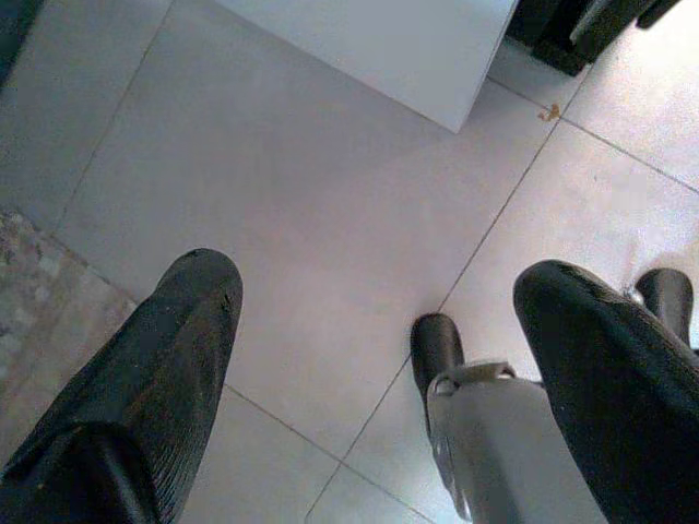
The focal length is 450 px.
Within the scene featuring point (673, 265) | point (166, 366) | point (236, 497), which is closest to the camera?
point (166, 366)

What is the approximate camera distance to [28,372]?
706 millimetres

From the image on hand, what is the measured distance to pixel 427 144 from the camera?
606mm

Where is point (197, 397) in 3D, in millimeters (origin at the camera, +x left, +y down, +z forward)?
(26, 23, 75)

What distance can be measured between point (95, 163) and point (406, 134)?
48.2 cm

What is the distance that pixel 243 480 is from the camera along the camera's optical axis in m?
0.666

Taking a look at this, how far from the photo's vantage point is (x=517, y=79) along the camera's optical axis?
0.589 metres

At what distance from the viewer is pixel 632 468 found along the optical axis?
0.065 metres

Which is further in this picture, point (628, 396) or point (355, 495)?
point (355, 495)

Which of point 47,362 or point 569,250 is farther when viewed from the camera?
point 47,362

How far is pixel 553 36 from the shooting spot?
0.539 m

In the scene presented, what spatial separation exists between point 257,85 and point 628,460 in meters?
0.663

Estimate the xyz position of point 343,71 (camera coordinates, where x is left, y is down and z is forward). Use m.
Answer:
(0.014, -0.257, 0.602)

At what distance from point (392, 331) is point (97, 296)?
0.460 meters

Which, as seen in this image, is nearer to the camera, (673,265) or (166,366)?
(166,366)

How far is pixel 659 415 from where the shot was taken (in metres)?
0.060

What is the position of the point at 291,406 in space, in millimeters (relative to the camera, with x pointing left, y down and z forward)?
(92, 216, 650)

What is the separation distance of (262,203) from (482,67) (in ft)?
1.211

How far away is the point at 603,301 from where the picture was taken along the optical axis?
0.077m

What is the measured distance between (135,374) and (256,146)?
619 mm

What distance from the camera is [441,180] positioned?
60.7 centimetres

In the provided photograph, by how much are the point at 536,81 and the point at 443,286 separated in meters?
0.301

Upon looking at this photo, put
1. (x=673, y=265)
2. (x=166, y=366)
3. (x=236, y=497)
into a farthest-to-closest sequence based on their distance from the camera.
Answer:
(x=236, y=497)
(x=673, y=265)
(x=166, y=366)
